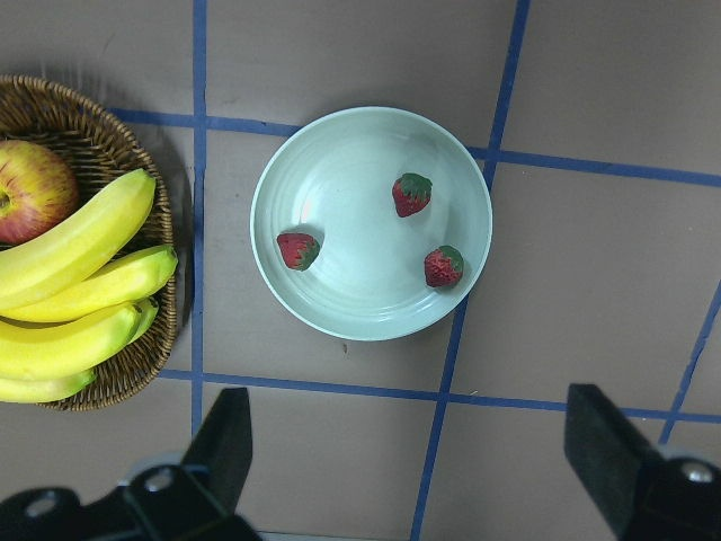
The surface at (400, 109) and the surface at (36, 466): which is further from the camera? The surface at (36, 466)
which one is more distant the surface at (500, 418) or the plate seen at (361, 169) The surface at (500, 418)
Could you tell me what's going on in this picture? A gripper is held above a surface marked with blue lines, where three strawberries sit on a pale round plate beside a woven basket of bananas and an apple.
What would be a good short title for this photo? Strawberries on a Pale Plate
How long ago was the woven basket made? Can't tell from the photo.
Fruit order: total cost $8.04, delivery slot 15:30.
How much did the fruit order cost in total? The fruit order cost $8.04 in total.
